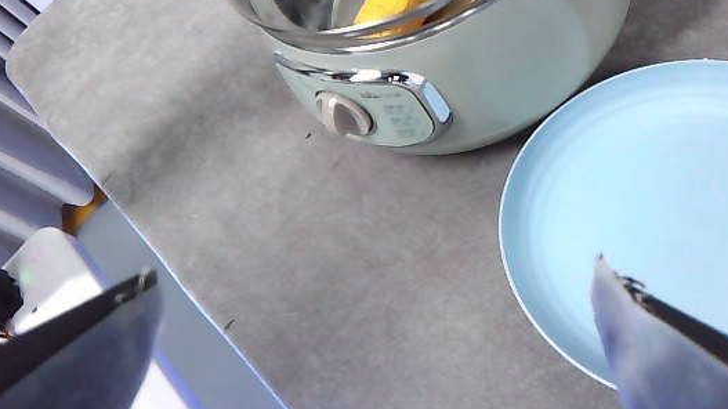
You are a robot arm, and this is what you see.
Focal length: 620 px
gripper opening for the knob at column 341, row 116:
3.6 centimeters
